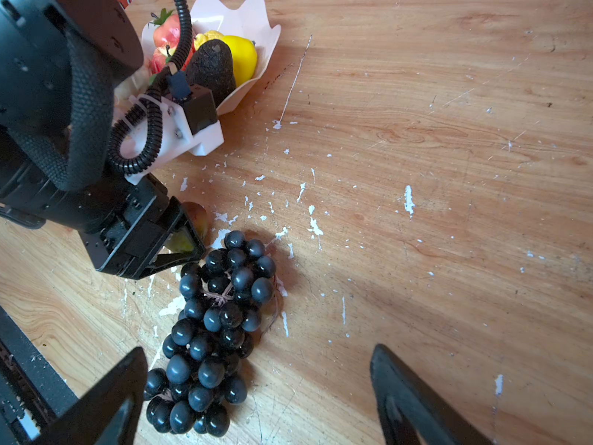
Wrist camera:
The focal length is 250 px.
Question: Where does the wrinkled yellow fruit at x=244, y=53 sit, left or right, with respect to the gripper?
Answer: left

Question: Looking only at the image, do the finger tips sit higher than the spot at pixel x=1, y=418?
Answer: Yes

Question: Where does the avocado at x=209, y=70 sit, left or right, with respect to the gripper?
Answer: left

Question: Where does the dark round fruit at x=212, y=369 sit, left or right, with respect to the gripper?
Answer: left

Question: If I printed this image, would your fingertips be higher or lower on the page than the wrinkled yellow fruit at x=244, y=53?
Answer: Lower

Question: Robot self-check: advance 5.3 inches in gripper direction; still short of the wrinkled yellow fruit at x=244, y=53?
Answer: Yes

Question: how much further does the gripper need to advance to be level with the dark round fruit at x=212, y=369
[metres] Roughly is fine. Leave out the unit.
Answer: 0.05

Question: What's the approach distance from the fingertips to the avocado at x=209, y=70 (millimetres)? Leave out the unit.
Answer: 233

